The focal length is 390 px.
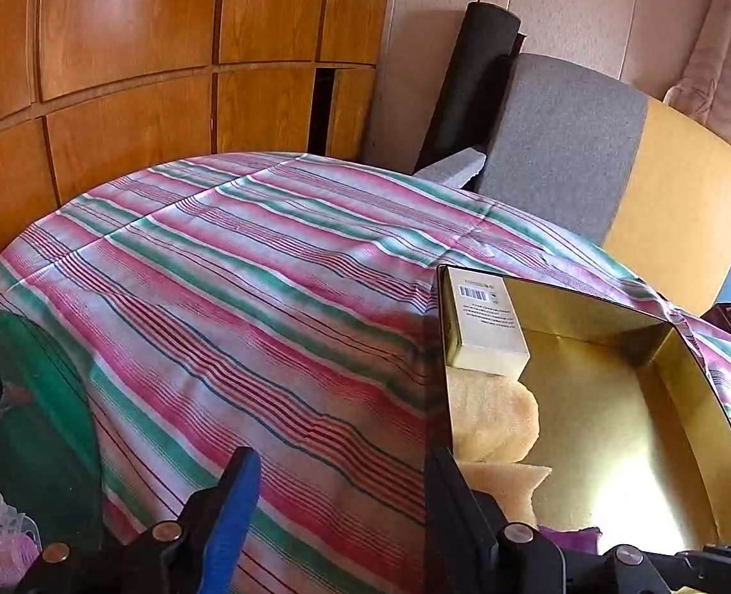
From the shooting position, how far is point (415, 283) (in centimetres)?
38.8

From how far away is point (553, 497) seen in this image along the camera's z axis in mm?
212

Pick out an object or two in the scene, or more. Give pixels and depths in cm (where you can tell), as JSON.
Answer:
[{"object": "box", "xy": [656, 436], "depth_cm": 26.3}, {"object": "carton", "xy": [484, 321], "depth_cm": 26.7}, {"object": "glass side table", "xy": [43, 417]}]

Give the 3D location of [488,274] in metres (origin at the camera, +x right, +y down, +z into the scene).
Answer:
(0.104, -0.020, 0.321)

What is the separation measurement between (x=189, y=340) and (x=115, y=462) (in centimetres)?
11.2

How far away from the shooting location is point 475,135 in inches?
41.30

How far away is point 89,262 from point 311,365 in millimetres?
283

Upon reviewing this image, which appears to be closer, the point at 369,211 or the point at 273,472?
the point at 273,472

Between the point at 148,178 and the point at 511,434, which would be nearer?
the point at 511,434

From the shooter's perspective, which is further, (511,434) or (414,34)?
(414,34)

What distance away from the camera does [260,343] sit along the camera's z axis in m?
0.288

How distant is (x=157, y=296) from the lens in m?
0.318

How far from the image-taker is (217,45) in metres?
0.664

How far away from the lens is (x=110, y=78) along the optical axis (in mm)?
490

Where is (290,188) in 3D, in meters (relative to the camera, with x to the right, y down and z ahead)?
(-0.106, -0.159, 0.550)

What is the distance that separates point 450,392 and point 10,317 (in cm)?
40.4

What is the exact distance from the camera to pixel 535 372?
30.5cm

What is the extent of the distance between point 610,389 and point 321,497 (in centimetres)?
27.4
